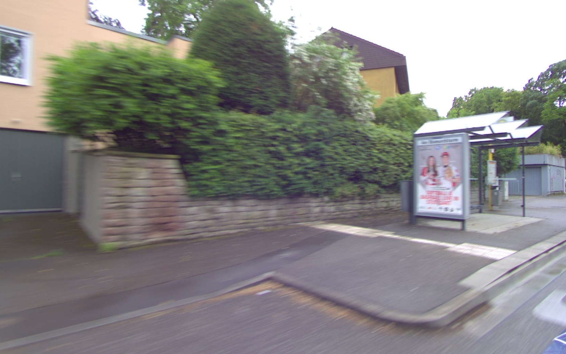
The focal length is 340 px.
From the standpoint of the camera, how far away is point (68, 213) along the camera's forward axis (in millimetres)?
9666

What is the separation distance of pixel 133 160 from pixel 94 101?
116 cm

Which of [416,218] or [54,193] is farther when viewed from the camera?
[54,193]

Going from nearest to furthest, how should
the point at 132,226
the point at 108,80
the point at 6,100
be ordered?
the point at 108,80
the point at 132,226
the point at 6,100

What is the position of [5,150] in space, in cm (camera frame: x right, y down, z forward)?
(-735, -66, 920)

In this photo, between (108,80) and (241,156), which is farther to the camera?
(241,156)

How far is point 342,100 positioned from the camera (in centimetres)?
1149

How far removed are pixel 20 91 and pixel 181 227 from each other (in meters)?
6.45

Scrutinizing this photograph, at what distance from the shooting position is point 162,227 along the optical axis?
22.2ft

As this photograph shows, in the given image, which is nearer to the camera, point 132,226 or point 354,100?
point 132,226

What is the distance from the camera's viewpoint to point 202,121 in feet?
23.0

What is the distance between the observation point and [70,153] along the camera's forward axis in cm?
1010

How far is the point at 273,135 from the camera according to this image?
8236 mm

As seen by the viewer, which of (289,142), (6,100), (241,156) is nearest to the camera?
(241,156)

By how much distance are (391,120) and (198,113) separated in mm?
9102

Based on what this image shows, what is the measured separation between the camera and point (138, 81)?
6178mm

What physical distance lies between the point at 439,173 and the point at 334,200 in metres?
2.93

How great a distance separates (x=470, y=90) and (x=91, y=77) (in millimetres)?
79378

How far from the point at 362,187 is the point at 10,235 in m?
8.95

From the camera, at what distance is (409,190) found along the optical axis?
901cm

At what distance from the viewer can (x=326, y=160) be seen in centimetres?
918

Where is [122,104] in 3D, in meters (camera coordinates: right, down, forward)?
(-2.78, -1.21, 5.94)

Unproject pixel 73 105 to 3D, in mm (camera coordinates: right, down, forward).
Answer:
(-3939, -1301, 6466)
